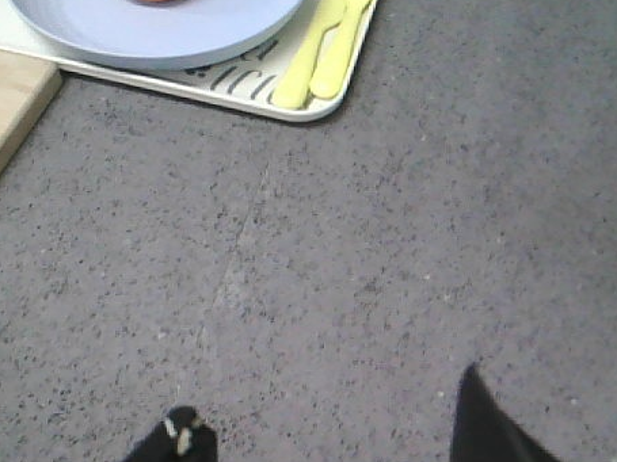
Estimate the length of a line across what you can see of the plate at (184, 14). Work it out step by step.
True span ≈ 18.7 cm
Opposite edges: (21, 14), (292, 14)
Apparent span = 292 - 21 = 271 px
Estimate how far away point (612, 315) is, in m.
0.38
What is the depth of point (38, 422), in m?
0.33
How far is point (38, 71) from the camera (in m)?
0.45
